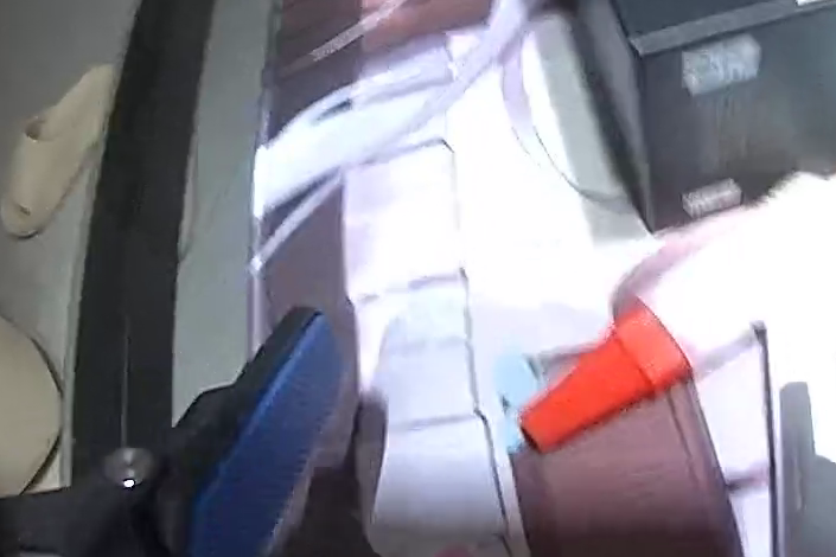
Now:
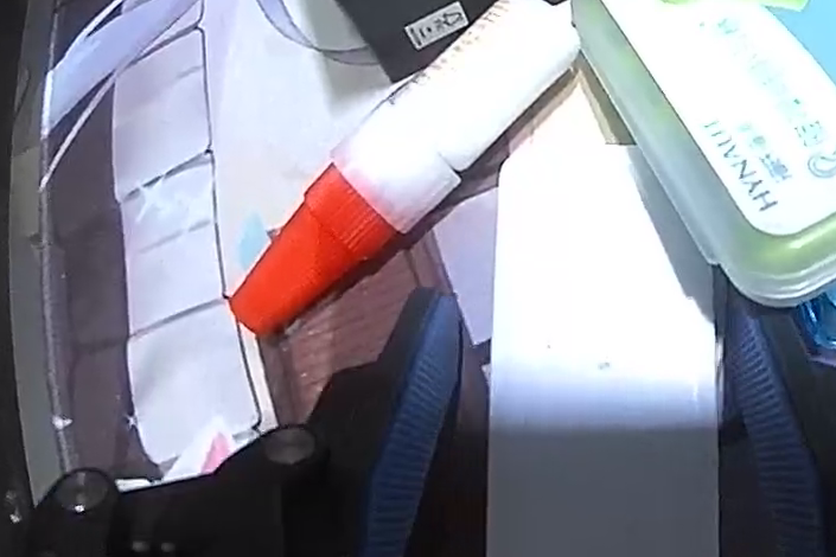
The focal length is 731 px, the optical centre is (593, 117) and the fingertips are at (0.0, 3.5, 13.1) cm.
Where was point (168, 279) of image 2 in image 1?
[411, 387]
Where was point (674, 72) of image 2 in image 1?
out of view
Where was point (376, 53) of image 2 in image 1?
[635, 203]
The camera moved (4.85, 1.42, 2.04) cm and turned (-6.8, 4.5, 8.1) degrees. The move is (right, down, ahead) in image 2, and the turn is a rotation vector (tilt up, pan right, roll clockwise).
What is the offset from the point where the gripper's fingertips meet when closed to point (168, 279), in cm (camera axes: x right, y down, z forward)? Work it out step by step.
In image 1: (411, 387)
Lens distortion: too large to triangulate
Estimated depth ~ 14.1 cm
Right of the camera ~ -9.5 cm
Down from the camera ~ 3.6 cm
From the fingertips = (right, down, depth) - fingertips = (-9.5, 3.6, 14.1) - (0.0, 3.5, 13.1) = (-9.5, 0.1, 1.0) cm
If I closed now, would that point be between the fingertips? no
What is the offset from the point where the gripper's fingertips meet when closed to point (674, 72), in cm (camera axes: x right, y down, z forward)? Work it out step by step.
In image 1: out of view, so can't triangulate
Estimated depth ~ 12.0 cm
Right of the camera = (x - centre x) * depth / focal length = (674 - 593) * 12.0 / 731 = 1.3 cm
Down from the camera = (y - centre y) * depth / focal length = (72 - 117) * 12.0 / 731 = -0.7 cm
From the fingertips = (right, down, depth) - fingertips = (1.3, -0.7, 12.0) - (0.0, 3.5, 13.1) = (1.3, -4.2, -1.1) cm
If I closed now, would that point be between the fingertips? no
